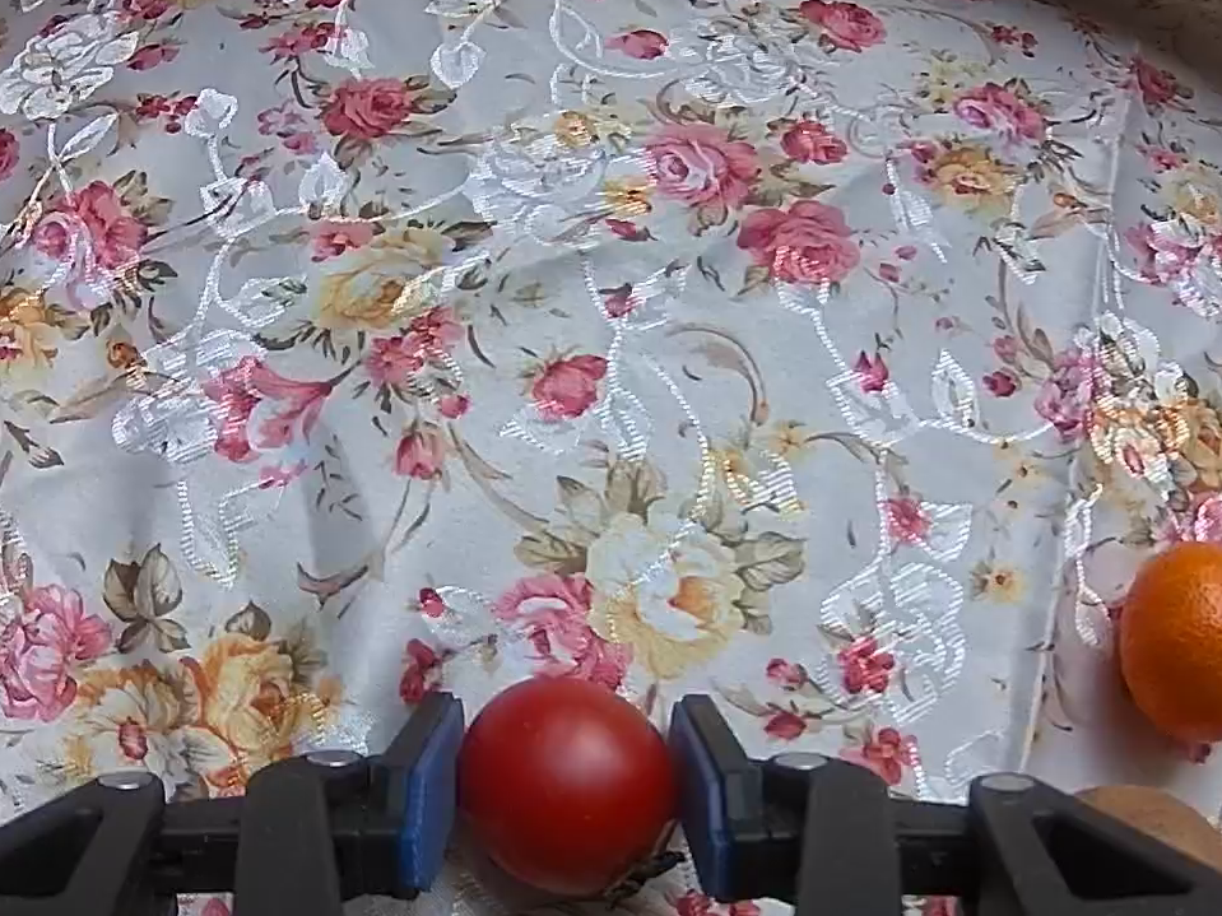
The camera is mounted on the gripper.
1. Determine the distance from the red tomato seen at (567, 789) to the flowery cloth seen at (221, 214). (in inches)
6.0 inches
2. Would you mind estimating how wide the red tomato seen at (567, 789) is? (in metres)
0.031 metres
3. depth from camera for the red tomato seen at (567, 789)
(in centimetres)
12.7 centimetres
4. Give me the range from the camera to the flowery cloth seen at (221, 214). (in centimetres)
20.2 centimetres
